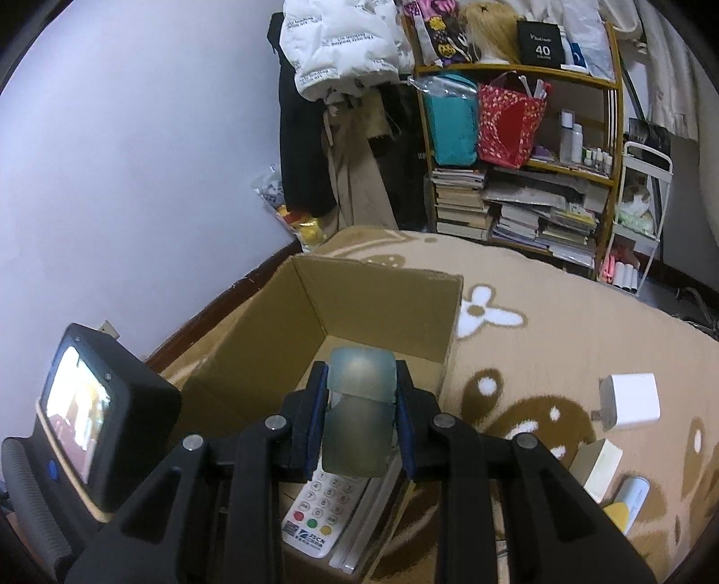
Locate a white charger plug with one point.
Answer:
(629,402)

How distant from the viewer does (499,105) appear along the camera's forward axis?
22.68 inches

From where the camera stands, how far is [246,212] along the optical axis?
3.467ft

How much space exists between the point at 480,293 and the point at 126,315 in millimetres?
1153

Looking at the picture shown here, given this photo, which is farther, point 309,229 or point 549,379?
point 309,229

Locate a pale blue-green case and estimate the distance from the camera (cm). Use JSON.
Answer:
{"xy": [360, 404], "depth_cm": 9.4}

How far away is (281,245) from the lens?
4.164ft

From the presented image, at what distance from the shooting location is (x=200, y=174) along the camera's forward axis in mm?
847

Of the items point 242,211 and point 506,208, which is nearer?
point 506,208

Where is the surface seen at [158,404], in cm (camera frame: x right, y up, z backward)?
(-7.3, -3.9, -7.6)

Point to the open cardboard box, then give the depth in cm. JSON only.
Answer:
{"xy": [387, 310], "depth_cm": 22.9}

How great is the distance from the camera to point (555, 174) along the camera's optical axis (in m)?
0.688

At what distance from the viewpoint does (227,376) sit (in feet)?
0.594

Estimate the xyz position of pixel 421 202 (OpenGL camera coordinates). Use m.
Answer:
(0.251, 0.388, -1.065)

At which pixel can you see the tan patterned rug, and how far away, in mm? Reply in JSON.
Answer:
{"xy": [562, 324], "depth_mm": 251}

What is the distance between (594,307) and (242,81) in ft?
4.187

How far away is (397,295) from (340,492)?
0.156m

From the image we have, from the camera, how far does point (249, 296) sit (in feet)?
3.912

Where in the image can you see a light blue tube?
(629, 503)

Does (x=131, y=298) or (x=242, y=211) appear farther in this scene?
(x=242, y=211)

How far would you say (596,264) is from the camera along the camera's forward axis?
722 mm

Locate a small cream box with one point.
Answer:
(598, 467)

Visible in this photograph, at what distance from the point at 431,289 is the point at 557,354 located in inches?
6.71
